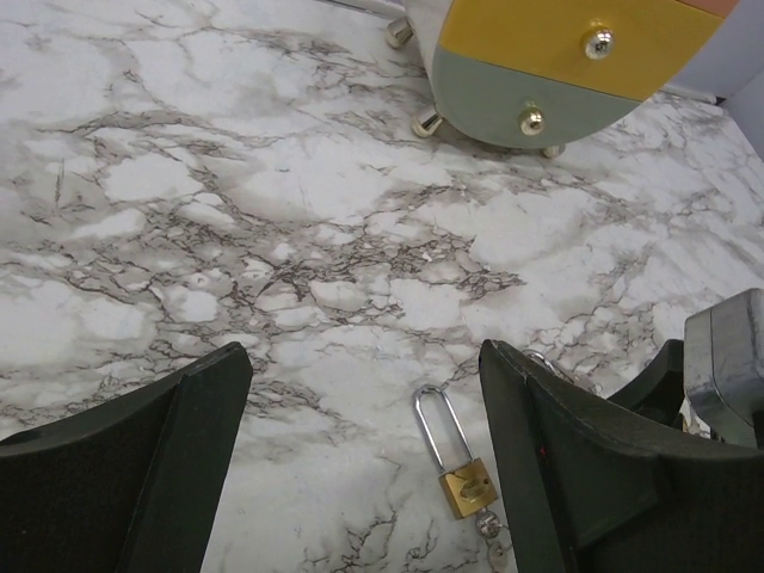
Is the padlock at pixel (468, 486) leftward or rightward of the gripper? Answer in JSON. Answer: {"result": "right"}
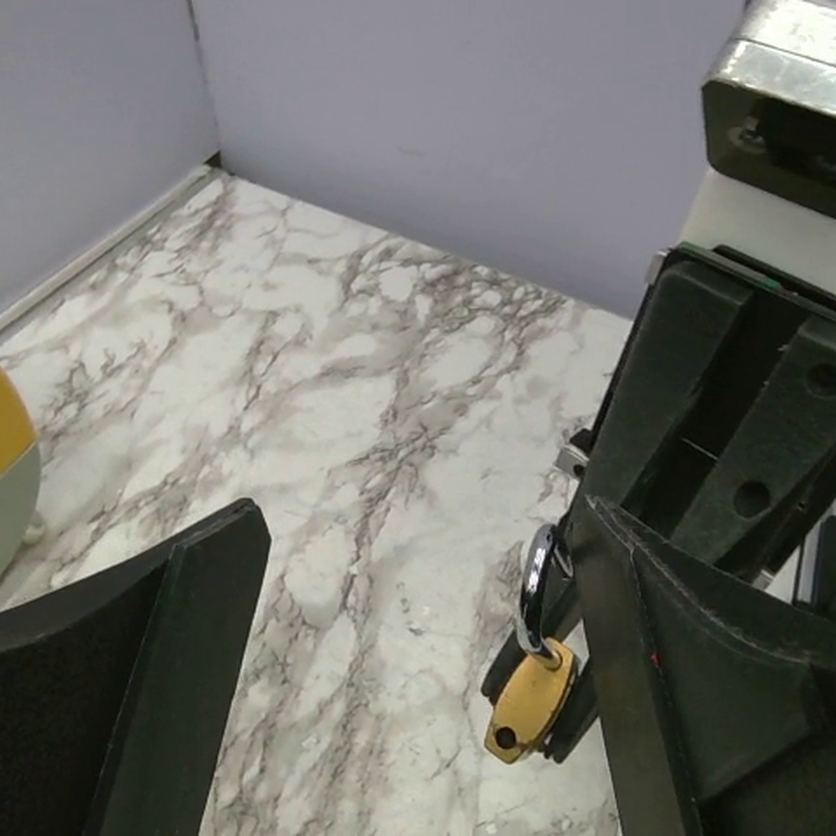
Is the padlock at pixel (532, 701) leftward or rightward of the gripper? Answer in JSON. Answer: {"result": "right"}
